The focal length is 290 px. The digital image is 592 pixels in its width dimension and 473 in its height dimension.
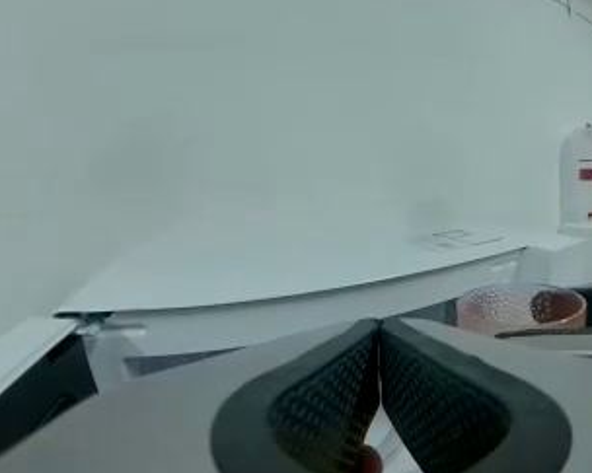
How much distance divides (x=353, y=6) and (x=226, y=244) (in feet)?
2.743

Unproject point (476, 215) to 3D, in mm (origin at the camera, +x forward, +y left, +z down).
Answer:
(955, -662, -60)

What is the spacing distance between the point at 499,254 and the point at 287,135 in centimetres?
70.1

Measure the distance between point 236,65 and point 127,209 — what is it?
0.491m

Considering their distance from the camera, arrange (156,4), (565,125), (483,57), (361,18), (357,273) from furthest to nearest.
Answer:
(565,125), (483,57), (361,18), (156,4), (357,273)

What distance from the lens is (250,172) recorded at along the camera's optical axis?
32.02 inches

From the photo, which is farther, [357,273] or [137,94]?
[137,94]

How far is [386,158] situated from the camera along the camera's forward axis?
0.863m

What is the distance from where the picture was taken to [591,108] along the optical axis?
0.991 metres

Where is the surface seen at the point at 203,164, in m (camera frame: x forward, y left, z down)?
(0.792, 0.255, -0.187)

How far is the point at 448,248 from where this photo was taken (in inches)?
9.23

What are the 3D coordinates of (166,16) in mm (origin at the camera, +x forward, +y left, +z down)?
(691, 404, -592)

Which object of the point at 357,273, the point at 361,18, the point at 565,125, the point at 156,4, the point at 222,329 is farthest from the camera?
the point at 565,125

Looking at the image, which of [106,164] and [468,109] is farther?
[468,109]

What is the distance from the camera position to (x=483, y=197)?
0.948 m

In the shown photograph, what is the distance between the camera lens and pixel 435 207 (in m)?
0.920

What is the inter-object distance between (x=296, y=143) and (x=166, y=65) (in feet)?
1.404

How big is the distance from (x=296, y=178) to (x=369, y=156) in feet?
0.765

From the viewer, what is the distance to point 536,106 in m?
0.926

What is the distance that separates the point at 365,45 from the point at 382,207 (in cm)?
53.0

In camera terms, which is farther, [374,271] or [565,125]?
[565,125]

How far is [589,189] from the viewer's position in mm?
886

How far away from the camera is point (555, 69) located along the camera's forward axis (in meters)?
0.911
